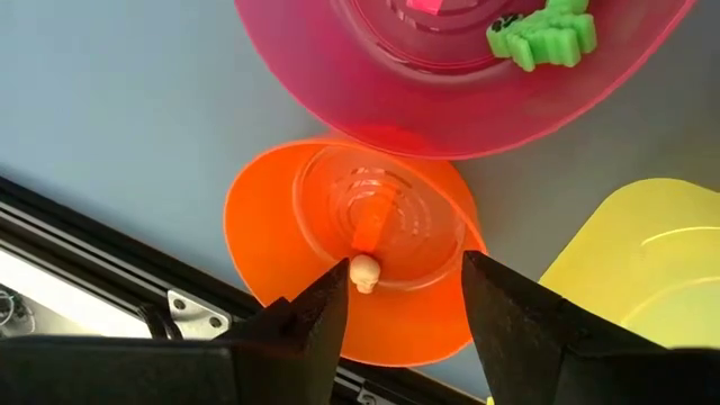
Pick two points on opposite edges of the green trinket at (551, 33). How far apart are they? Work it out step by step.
Real span ~ 3.3 cm
Edge pixels: (488, 41), (594, 29)
Apparent span = sqrt((594 - 488)**2 + (41 - 29)**2) = 107 px
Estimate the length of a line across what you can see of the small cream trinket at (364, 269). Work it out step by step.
Real span ~ 2.2 cm
Edge pixels: (364, 254), (364, 293)
Apparent span = 293 - 254 = 39 px
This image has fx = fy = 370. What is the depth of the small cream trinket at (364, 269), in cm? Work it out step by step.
Distance = focal length * real span / apparent span = 370 * 2.2 / 39 = 20.9 cm
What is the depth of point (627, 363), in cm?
4.6
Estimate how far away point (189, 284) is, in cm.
26.3
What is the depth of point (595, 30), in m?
0.098
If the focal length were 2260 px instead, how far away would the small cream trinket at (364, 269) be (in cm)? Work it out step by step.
Distance = focal length * real span / apparent span = 2260 * 2.2 / 39 = 127.5 cm
